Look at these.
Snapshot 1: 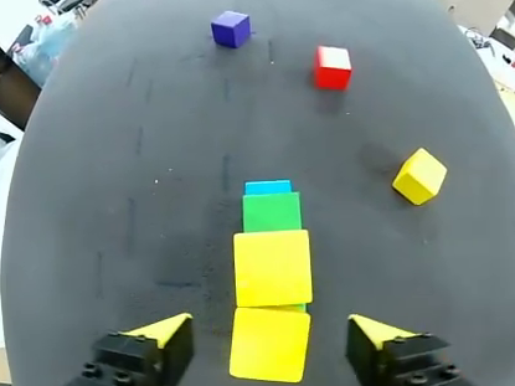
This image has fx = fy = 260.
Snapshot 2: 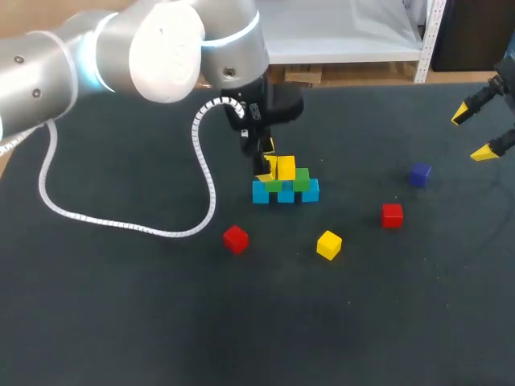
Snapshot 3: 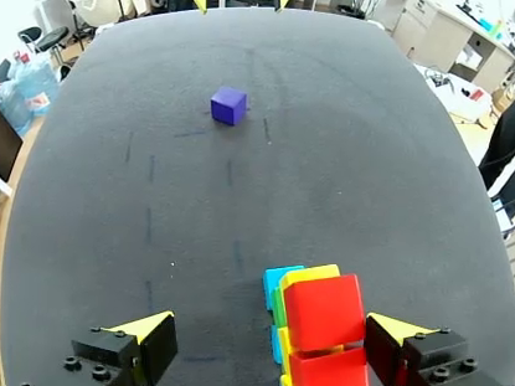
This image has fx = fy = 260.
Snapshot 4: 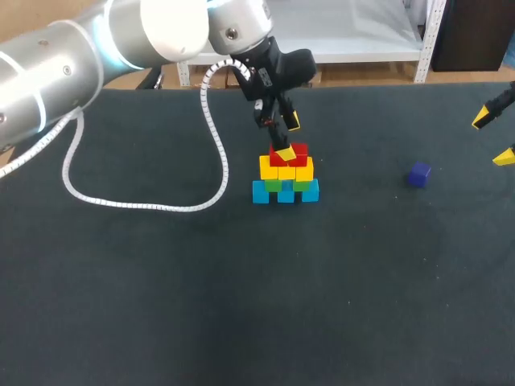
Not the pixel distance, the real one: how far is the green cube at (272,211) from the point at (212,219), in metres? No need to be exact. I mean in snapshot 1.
0.08
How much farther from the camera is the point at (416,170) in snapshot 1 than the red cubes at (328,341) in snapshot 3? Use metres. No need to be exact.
0.08
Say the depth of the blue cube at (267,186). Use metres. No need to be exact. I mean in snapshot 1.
0.17
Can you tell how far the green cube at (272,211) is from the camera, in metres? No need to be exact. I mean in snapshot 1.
0.14
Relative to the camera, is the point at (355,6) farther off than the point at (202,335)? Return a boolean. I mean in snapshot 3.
true
